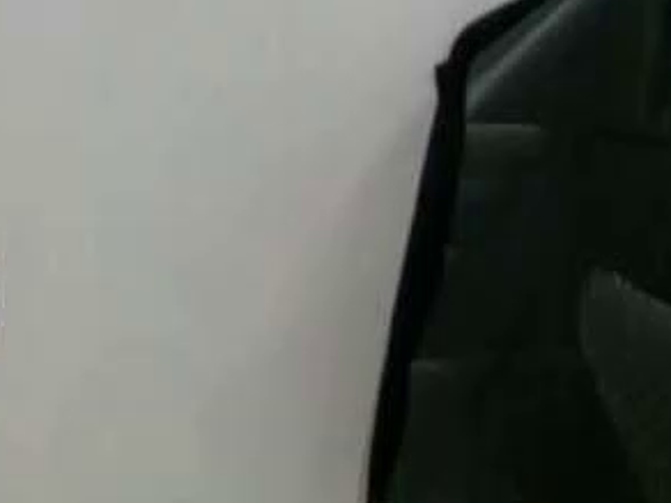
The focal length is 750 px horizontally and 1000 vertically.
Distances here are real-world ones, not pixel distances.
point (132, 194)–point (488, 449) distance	291 mm
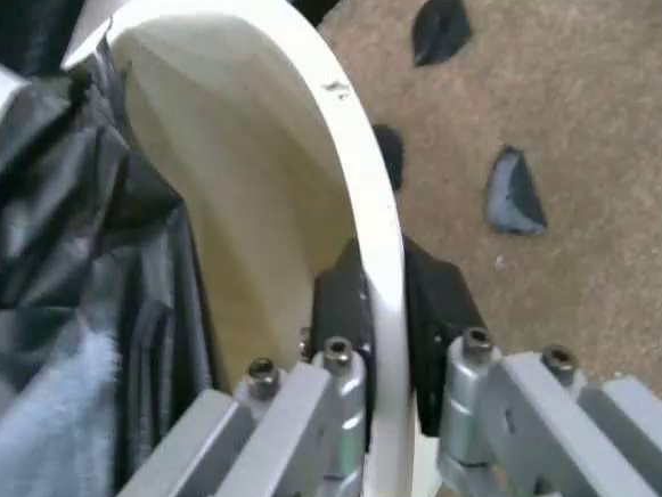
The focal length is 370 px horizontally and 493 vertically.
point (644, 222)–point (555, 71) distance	129 mm
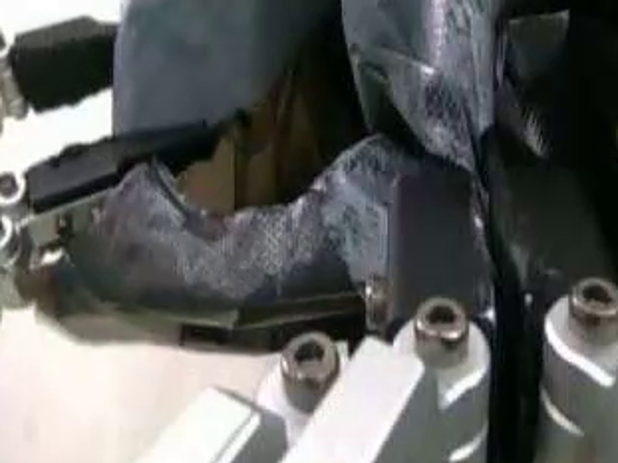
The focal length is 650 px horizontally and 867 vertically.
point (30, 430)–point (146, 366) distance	177 mm
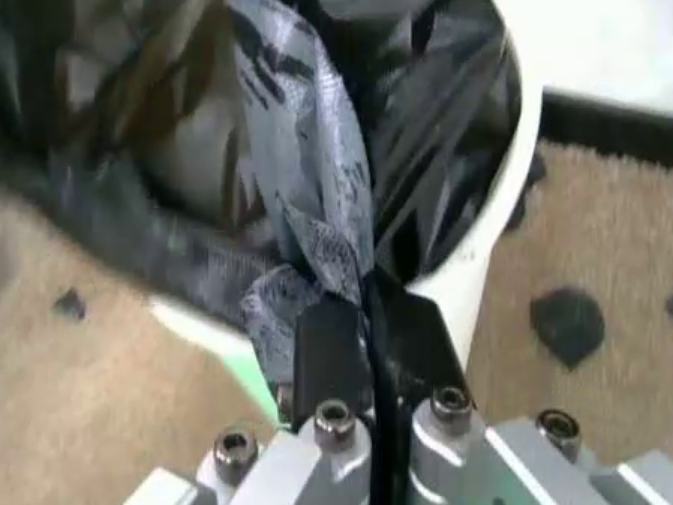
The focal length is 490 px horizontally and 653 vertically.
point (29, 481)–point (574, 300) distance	618 mm
